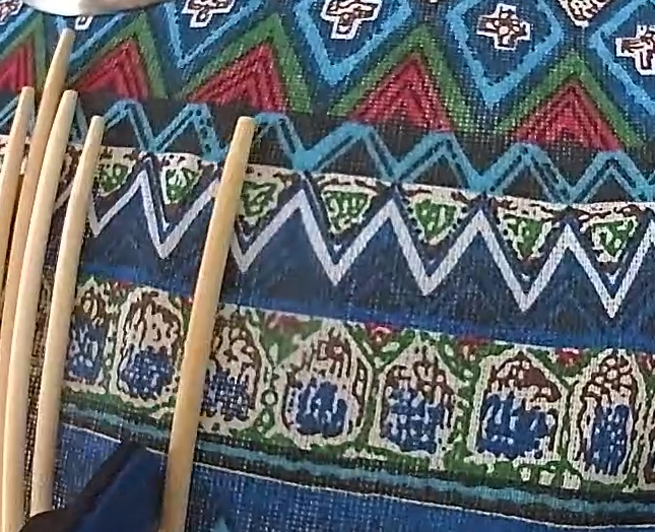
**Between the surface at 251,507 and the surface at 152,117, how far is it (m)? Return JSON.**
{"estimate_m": 0.090}

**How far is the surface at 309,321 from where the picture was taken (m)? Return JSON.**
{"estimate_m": 0.124}

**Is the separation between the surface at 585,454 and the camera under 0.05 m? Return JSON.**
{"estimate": false}

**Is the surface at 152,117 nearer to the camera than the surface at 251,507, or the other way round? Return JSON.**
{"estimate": "surface at 251,507"}

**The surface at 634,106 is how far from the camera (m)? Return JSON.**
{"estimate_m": 0.125}

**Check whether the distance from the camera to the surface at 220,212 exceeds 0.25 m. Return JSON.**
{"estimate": false}

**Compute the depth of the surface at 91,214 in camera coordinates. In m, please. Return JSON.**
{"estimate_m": 0.139}

